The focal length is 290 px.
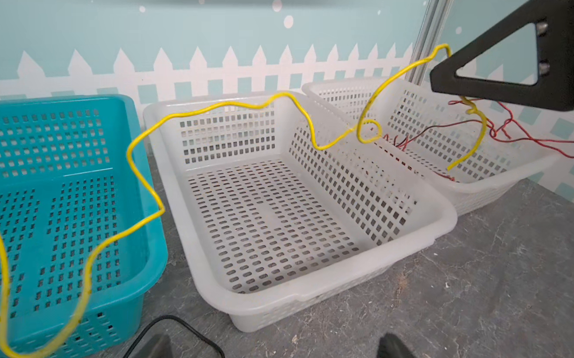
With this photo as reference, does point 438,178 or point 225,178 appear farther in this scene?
point 225,178

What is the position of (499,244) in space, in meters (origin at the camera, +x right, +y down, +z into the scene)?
(0.303, 0.089, 0.433)

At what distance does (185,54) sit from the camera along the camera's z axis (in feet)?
1.630

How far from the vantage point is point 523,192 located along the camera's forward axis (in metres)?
0.557

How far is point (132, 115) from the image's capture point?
38.4 centimetres

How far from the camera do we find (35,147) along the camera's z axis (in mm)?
395

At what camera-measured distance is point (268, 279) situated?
1.071 ft

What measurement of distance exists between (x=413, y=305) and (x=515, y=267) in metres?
0.175

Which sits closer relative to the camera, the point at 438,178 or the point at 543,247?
the point at 438,178

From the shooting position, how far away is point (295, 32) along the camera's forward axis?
584mm

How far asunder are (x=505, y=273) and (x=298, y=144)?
13.16 inches

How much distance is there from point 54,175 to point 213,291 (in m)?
0.376

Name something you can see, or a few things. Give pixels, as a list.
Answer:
- yellow cable (210, 107)

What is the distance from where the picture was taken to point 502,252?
42.2 cm

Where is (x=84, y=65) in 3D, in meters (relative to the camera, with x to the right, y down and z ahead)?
(-0.306, -0.160, 0.429)

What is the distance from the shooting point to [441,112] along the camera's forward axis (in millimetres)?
587

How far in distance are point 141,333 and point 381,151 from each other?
1.056 ft

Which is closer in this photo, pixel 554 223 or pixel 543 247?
pixel 543 247
